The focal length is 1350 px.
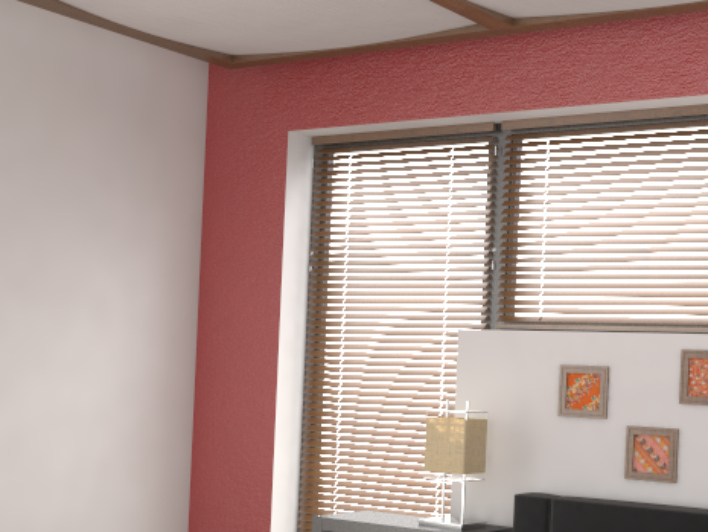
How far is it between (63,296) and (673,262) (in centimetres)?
254

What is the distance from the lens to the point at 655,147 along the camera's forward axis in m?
5.51

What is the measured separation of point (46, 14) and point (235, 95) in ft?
3.53

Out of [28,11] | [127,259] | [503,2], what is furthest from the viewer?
[127,259]

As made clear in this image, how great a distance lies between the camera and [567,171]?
572cm

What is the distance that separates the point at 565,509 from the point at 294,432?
5.49 ft

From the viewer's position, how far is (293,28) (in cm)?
530

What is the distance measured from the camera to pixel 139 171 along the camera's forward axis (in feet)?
20.2

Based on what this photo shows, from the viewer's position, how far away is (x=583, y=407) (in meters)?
5.21

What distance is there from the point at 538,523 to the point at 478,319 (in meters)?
1.07

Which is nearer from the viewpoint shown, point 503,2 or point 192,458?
point 503,2

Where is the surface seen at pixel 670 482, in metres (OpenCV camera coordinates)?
(1.17, 0.80, 4.98)

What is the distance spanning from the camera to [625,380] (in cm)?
513

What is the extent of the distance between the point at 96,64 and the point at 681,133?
2.50 m

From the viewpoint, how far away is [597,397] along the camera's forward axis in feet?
17.0

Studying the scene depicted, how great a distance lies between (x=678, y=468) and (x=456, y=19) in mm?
1902

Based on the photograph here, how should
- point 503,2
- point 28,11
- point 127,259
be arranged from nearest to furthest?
point 503,2 → point 28,11 → point 127,259

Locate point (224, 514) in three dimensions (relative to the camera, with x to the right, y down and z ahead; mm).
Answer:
(-610, 1170, 6289)

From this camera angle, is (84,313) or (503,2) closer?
(503,2)

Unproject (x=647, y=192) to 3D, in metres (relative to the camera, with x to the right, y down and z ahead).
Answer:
(1.18, -0.29, 5.51)

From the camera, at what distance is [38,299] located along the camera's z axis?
5.65 metres

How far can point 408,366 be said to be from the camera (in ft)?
19.6

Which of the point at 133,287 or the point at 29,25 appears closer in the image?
the point at 29,25
